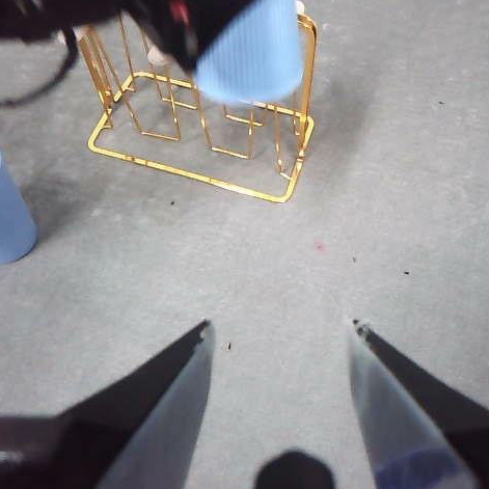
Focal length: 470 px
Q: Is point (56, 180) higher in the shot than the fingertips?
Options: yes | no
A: yes
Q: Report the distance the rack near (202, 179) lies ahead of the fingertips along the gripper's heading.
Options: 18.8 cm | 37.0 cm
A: 37.0 cm
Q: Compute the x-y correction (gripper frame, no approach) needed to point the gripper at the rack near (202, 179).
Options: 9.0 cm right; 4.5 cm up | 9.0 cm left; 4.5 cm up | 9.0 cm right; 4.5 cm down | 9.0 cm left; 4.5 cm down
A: 9.0 cm left; 4.5 cm down
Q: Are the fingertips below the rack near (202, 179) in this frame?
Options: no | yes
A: yes
